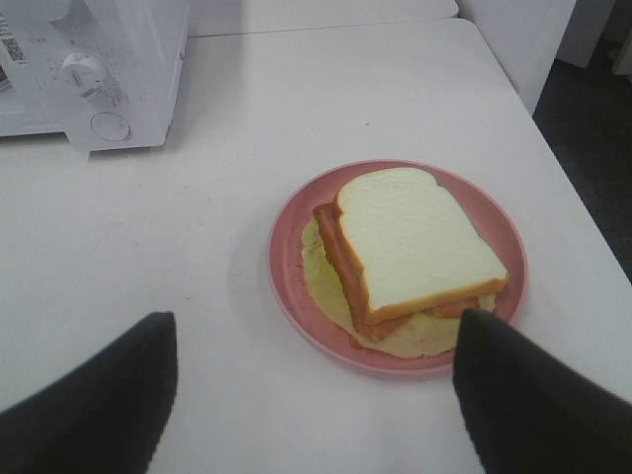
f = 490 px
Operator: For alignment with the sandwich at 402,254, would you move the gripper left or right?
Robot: Right
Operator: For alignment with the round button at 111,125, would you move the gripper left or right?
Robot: Left
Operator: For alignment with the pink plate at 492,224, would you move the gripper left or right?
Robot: Right
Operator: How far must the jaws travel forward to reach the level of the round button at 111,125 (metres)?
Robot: 0.39 metres
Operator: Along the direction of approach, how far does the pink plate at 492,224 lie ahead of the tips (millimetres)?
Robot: 288 millimetres
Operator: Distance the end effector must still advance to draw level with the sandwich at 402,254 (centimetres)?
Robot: 24 centimetres
